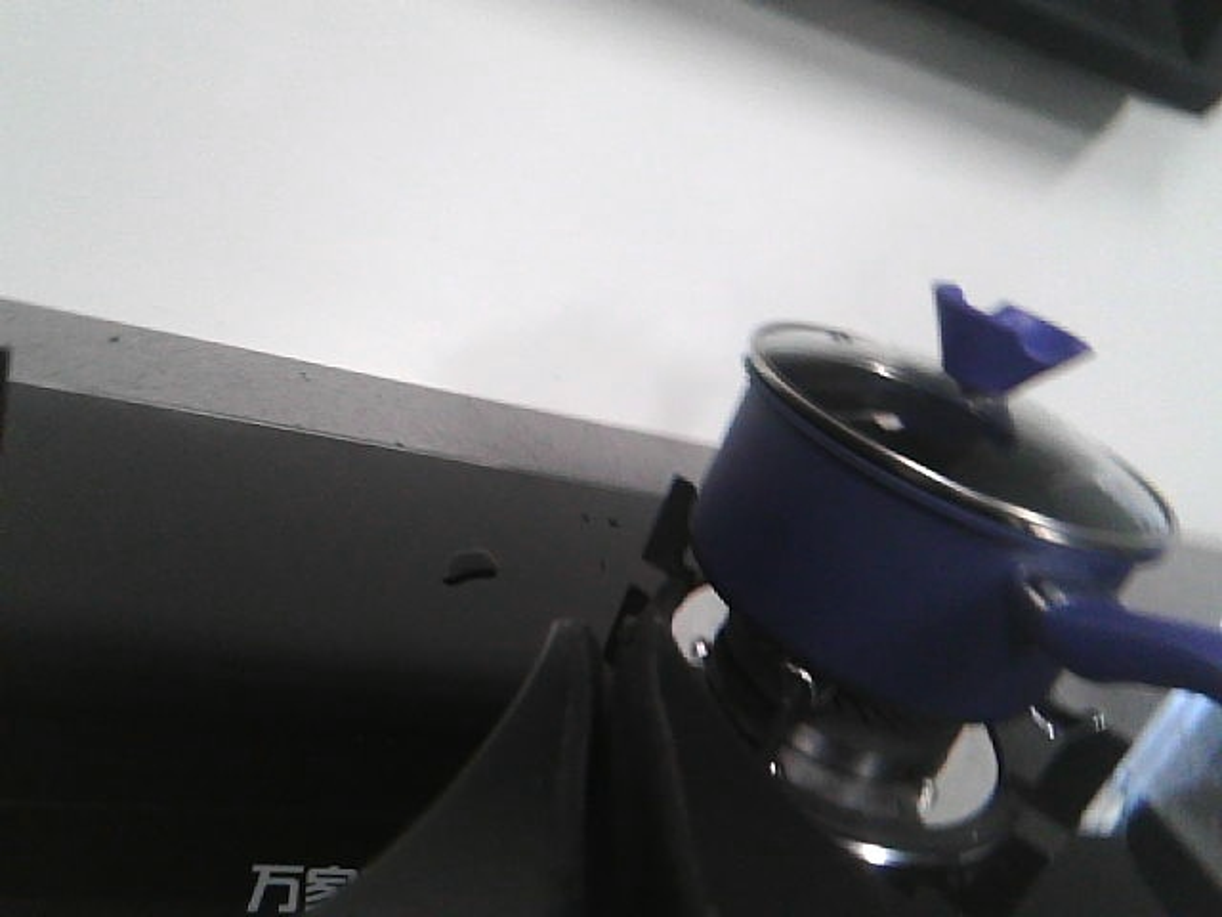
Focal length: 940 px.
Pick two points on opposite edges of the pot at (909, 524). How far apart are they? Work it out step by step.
Real size ≈ 14.0 cm
Opposite edges: (938, 368), (967, 718)
Apparent size = √((967 − 938)² + (718 − 368)²) = 351 px
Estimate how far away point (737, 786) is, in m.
0.08
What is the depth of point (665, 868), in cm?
6.7
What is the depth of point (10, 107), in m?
0.47
